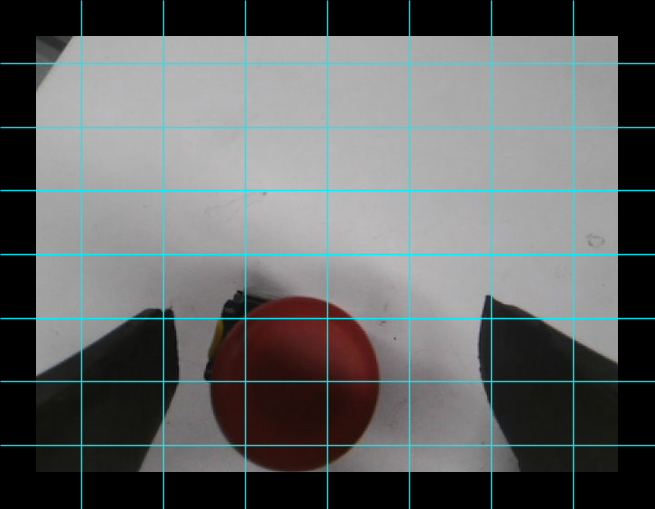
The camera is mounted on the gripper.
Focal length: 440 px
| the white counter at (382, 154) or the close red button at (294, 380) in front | the close red button |
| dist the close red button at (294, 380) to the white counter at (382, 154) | 0.12 m |
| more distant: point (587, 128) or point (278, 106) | point (587, 128) |
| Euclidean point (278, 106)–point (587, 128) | 0.15 m |
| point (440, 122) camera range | 0.20 m |
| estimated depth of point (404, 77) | 0.20 m |
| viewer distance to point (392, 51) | 0.20 m |
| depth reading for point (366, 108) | 0.19 m |
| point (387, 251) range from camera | 0.19 m |
